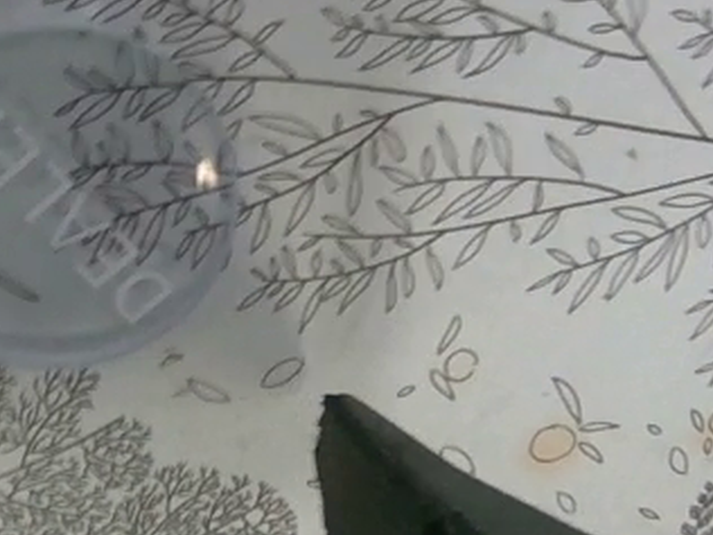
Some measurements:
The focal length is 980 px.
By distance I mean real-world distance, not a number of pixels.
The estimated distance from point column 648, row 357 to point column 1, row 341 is 4.3 in.
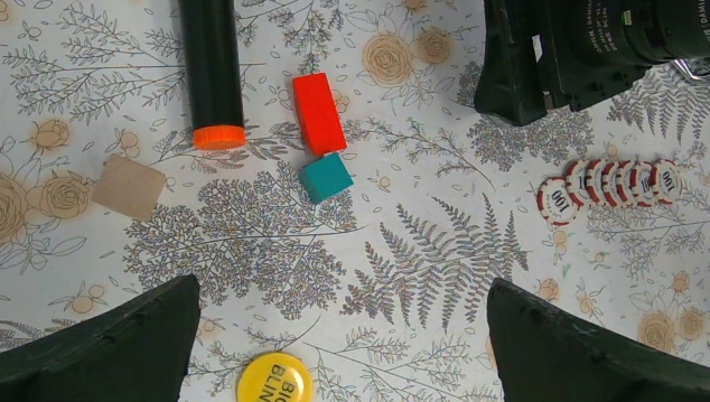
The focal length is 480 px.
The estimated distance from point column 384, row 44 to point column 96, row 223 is 9.3 in.
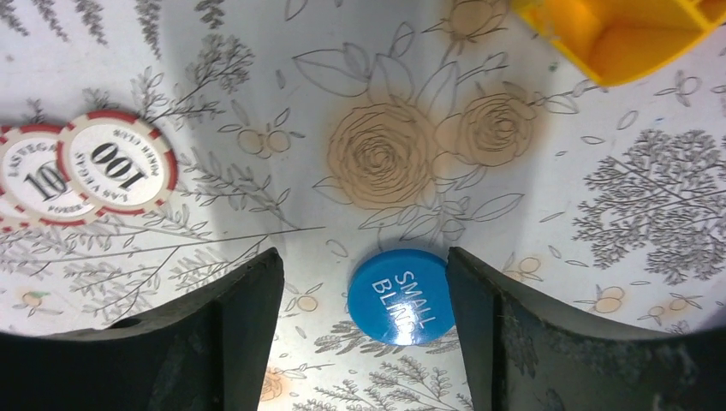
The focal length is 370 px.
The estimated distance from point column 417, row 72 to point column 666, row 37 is 2.5 in.
